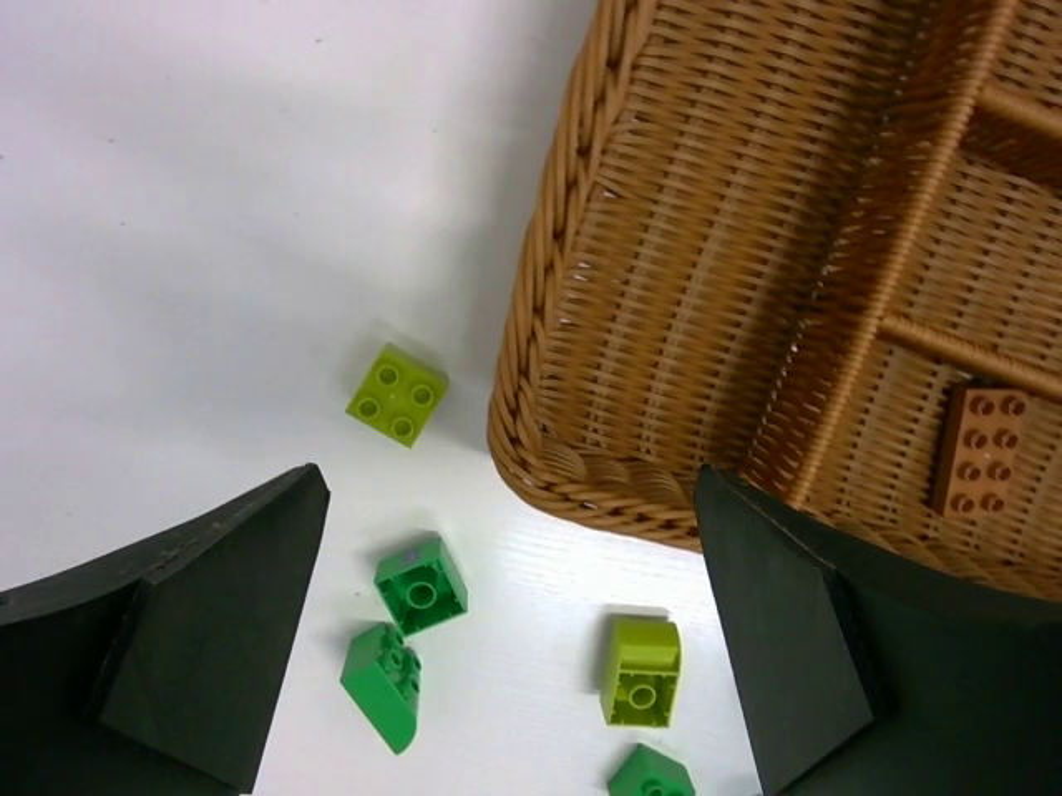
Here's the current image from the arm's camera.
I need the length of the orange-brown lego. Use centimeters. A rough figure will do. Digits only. 6
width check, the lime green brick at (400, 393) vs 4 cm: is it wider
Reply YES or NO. NO
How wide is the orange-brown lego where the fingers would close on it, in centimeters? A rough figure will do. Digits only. 3
